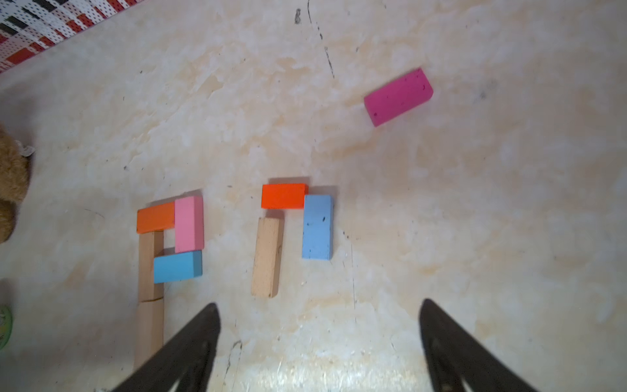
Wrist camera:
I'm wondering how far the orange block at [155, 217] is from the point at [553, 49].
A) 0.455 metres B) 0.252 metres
A
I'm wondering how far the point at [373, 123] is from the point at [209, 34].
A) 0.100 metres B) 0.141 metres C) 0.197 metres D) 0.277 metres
D
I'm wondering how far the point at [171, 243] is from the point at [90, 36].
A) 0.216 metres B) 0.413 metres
B
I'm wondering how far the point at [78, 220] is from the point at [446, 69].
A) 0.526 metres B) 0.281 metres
A
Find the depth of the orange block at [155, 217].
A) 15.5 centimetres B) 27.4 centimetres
B
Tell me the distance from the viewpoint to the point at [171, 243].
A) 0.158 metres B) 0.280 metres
B
